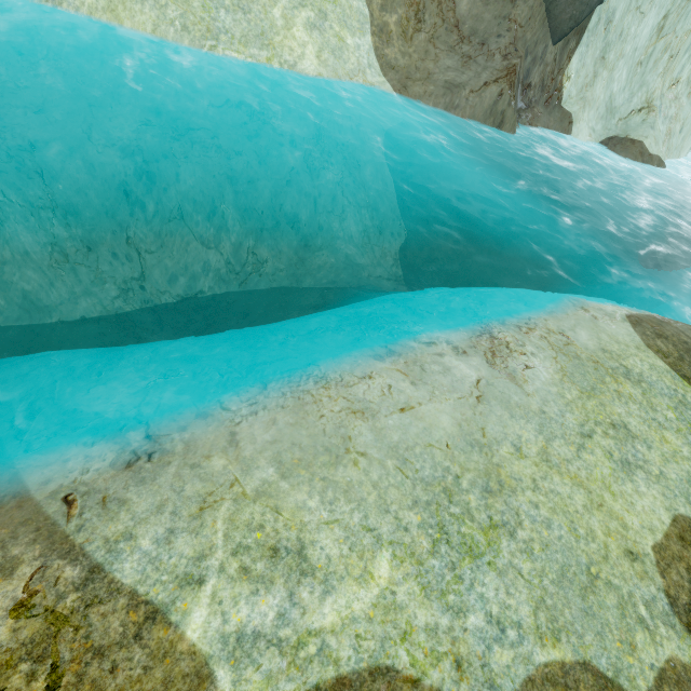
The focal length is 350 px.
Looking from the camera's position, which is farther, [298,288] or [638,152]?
[638,152]

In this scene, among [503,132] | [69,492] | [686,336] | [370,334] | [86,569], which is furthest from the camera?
[503,132]

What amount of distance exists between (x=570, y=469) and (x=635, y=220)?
22957mm

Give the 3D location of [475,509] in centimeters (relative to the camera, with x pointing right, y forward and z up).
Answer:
(167, 442, -209)

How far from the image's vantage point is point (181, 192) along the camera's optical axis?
12.1m

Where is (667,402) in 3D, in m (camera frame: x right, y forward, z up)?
(6.31, 6.76, -1.11)

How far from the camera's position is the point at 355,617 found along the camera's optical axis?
3377mm

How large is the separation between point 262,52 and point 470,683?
58.2 ft

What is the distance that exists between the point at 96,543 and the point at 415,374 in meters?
4.48

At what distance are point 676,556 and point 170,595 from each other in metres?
6.41

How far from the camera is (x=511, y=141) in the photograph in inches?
640

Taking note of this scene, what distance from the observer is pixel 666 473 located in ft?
18.5

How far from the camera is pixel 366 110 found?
14719 mm

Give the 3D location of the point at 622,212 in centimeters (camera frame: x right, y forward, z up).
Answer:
(1588, 1981, 765)

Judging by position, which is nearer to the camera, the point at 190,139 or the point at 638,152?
the point at 190,139

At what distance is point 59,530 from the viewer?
329cm

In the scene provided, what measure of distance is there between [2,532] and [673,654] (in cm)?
726

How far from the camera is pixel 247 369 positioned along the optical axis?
551 cm

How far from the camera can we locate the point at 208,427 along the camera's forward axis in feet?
14.6

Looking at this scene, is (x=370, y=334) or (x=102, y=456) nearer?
(x=102, y=456)

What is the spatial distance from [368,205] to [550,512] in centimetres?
1311

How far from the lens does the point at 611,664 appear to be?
12.4 ft

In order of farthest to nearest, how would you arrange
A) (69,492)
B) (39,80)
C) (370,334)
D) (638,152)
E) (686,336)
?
(638,152) → (39,80) → (686,336) → (370,334) → (69,492)
